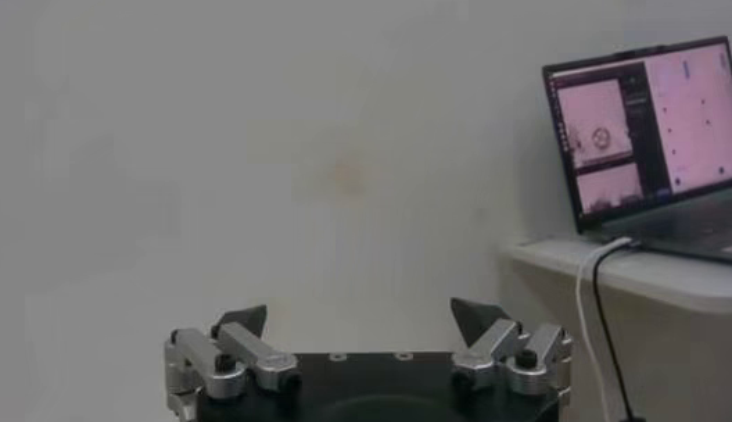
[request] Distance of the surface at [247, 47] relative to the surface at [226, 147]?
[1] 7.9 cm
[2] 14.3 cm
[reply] 2
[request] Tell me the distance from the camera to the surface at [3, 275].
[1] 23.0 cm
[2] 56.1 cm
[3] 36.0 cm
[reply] 2
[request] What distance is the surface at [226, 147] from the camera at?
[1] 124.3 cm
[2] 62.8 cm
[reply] 2
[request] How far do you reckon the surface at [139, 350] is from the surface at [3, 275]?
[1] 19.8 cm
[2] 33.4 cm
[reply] 1
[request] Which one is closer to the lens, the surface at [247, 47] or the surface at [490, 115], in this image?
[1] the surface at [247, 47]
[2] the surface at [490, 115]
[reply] 1
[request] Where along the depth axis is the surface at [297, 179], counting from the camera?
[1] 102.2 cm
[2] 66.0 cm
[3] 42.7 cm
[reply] 2
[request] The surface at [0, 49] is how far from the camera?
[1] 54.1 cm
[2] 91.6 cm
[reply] 1
